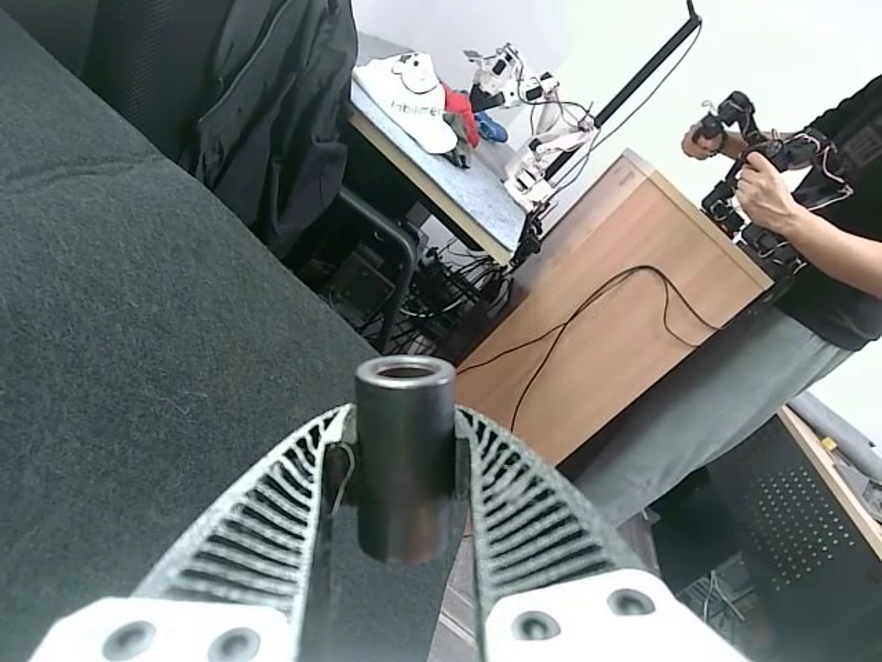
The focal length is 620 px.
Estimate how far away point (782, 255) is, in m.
1.394
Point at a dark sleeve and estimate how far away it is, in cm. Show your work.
Position in the image: (404, 469)
Edges: (356, 458), (455, 458)
Apparent size = 455 - 356 = 99 px
Real size ~ 2.0 cm
Distance = focal length * real size / apparent size = 620 * 2.0 / 99 = 12.5 cm
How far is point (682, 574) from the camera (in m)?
2.226
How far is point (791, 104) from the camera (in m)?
1.796
